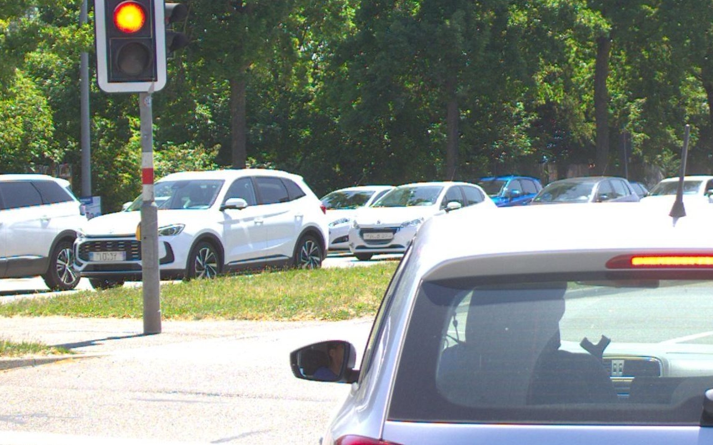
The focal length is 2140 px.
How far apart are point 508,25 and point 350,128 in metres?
6.81

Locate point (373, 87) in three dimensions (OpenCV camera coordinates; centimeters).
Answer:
(44, -344, 5494)

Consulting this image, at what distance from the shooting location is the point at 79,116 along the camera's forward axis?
51108mm

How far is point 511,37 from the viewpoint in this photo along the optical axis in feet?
185

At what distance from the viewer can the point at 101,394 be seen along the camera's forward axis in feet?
49.0

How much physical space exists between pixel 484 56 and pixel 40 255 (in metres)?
26.5

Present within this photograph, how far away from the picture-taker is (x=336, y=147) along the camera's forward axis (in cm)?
6098

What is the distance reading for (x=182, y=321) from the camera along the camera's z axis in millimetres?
22019

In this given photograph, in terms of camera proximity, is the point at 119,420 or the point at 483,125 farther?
the point at 483,125

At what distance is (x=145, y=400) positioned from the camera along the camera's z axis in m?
14.6

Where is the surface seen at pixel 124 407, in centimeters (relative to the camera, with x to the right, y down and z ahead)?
(-154, 123, 1435)

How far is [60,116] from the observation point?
49195mm

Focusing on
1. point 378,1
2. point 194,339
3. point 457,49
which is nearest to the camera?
point 194,339

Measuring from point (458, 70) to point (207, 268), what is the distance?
86.9 ft

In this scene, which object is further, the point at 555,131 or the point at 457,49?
the point at 555,131

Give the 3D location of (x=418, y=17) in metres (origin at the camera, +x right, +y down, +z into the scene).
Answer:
(1.55, -5.10, 53.42)

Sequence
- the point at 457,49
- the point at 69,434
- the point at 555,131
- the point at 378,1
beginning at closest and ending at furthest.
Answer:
the point at 69,434 < the point at 378,1 < the point at 457,49 < the point at 555,131

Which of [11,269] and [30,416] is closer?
[30,416]

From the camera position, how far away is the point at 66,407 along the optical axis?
46.8ft

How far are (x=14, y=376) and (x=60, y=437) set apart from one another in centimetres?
370

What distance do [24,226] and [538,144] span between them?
1737 inches

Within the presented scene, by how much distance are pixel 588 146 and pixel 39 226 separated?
170 ft

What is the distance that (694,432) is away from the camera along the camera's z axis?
3973 millimetres
